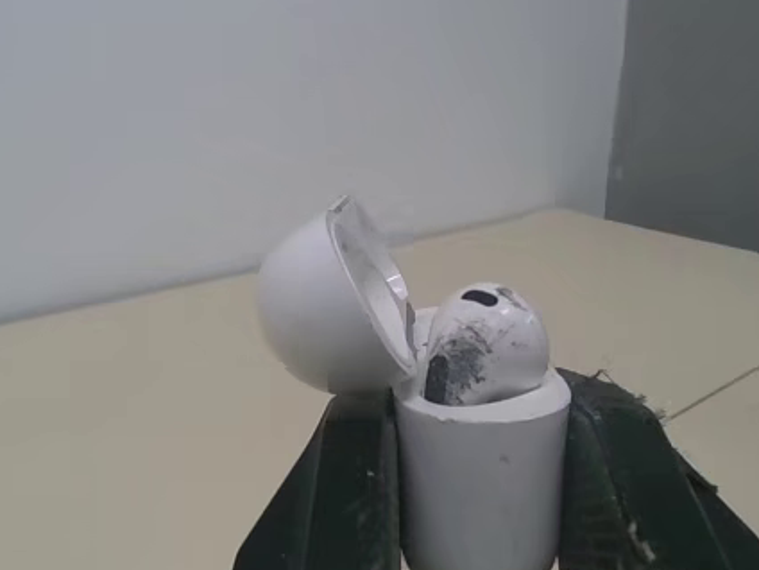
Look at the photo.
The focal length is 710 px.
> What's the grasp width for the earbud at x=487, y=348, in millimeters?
13 millimeters.
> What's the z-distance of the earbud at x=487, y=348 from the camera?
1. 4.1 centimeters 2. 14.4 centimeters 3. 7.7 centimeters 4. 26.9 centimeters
3. 7.7 centimeters
